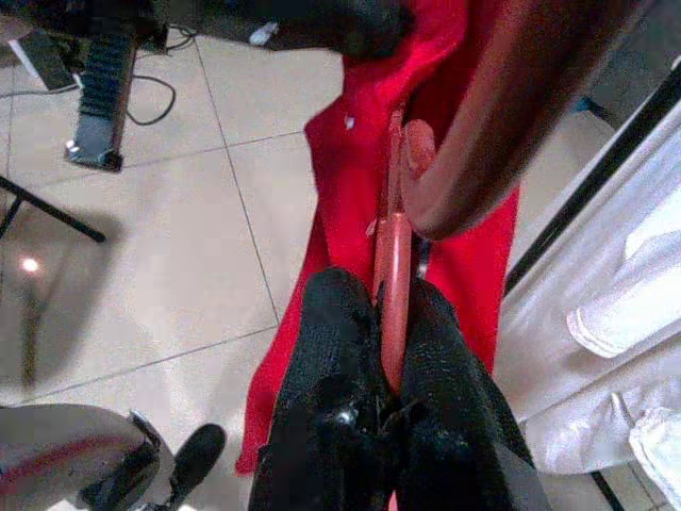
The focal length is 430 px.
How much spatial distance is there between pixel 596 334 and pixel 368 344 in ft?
1.201

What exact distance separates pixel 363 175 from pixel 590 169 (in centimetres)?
57.7

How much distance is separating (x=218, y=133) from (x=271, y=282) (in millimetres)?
457

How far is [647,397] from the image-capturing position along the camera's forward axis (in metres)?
0.385

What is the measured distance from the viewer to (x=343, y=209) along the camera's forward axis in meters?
0.123

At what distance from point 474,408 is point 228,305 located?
0.882m

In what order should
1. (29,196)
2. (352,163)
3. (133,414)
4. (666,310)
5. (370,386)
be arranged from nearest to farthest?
(370,386) < (352,163) < (666,310) < (133,414) < (29,196)

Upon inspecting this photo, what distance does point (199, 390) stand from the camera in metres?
0.816

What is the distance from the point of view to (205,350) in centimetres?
85.3

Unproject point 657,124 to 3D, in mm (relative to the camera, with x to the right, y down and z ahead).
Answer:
(333, -138, 452)

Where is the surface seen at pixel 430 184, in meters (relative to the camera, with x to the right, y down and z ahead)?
(0.012, -0.009, 0.057)

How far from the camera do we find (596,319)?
14.23 inches

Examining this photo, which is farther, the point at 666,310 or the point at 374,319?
the point at 666,310

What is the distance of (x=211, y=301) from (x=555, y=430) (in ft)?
2.189

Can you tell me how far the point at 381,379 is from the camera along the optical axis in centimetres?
6.7

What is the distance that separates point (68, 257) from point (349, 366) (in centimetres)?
108.9

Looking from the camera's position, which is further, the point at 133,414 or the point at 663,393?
the point at 133,414

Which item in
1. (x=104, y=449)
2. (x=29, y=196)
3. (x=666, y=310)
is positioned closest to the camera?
(x=666, y=310)

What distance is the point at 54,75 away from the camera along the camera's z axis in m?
1.172

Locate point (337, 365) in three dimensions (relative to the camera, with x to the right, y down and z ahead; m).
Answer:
(-0.001, 0.017, 0.063)

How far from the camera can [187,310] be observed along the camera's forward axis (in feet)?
2.930

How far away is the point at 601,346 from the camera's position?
14.32 inches

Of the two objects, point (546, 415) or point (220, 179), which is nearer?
point (546, 415)
